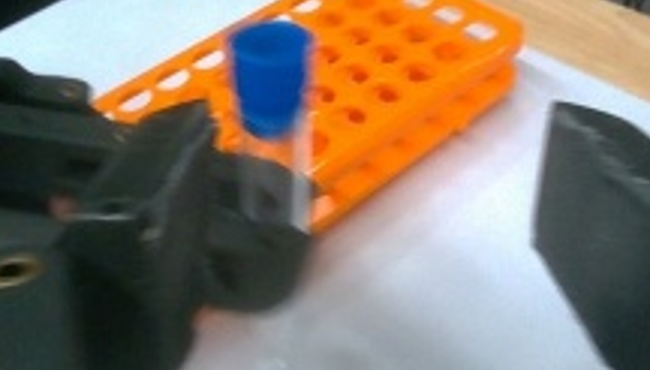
(1) how about the point at <115, 19>, is it farther than 1 m from the camera
Solution: No.
(2) how about the point at <290, 326>, is it farther than 0.6 m from the camera
Solution: No.
(3) how about the point at <167, 19>, is it farther than 1 m from the camera
Solution: No.
(4) how about the point at <88, 145>, is it farther than 0.069 m from the camera
Solution: Yes.
(5) how about the point at <323, 296>, is it farther than 0.4 m from the camera
Solution: No.
(6) how about the point at <507, 236>, is it farther than 0.76 m from the camera
Solution: No.
(7) does the point at <329, 278> sit further than 0.2 m away from the lens
Solution: Yes.
